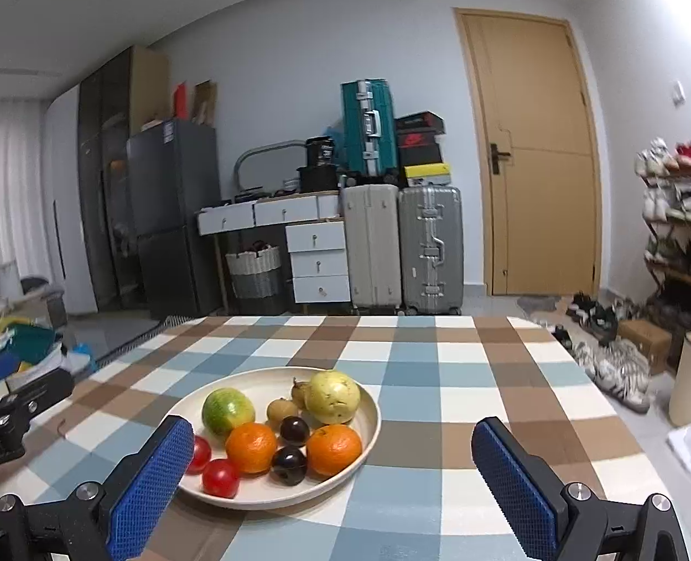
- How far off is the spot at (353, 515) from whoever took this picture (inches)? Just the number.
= 7.3
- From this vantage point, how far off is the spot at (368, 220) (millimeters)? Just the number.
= 1873
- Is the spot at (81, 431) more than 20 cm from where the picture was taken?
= Yes.
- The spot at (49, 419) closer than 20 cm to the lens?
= No.
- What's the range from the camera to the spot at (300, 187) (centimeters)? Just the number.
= 202.2
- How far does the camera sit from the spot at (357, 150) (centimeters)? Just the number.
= 185.5
